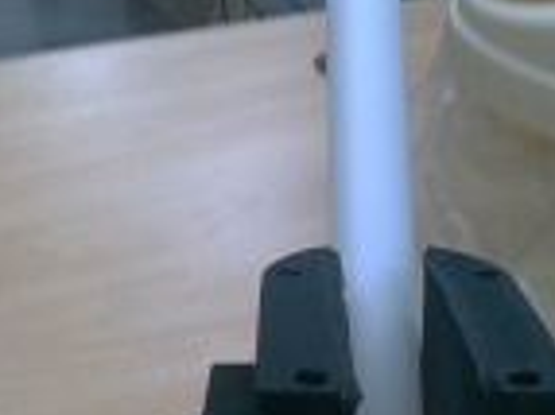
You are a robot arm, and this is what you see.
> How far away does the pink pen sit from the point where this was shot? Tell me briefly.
I can't find the pink pen in this picture.
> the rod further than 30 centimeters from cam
No.
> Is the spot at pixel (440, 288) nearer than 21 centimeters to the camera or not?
Yes.
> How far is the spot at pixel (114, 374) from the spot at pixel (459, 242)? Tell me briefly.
About 13.3 centimeters.
